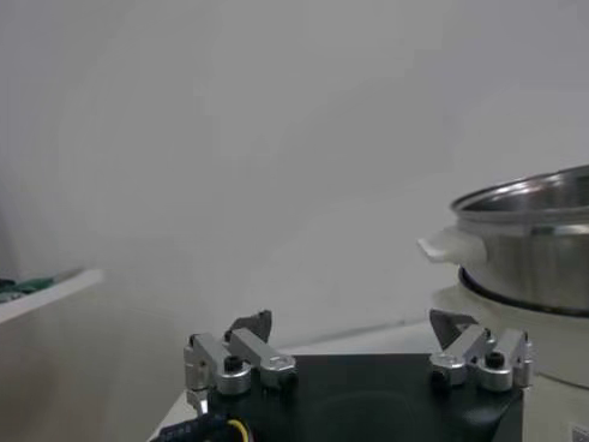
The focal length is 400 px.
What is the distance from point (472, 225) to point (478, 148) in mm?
360

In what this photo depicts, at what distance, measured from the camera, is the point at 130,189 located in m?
0.707

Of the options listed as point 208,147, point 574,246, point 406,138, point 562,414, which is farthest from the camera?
point 208,147

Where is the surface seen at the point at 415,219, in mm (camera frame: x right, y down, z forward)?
(203, -3, 643)

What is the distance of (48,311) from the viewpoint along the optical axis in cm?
75.2

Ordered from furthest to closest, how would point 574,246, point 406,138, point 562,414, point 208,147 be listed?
1. point 208,147
2. point 406,138
3. point 562,414
4. point 574,246

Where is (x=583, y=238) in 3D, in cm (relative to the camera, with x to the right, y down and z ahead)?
(18.1, 1.1, 22.9)

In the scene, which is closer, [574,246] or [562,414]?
[574,246]

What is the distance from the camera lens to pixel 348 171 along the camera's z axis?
0.650m

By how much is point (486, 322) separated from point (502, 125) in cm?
41.4

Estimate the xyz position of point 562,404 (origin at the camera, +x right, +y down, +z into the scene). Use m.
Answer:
(0.193, 0.132, 0.264)

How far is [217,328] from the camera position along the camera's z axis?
2.345 ft

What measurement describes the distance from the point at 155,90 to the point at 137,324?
410 millimetres

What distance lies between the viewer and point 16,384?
0.779 m

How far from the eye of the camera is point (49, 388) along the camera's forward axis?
771 mm

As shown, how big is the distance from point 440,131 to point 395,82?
0.108m

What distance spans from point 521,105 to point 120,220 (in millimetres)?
698

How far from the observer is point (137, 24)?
673 millimetres

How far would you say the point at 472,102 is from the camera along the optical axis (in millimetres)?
608

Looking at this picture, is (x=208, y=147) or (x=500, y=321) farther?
(x=208, y=147)

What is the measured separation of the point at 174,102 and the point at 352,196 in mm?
335

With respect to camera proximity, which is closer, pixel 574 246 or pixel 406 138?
pixel 574 246

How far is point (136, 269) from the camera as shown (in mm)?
723
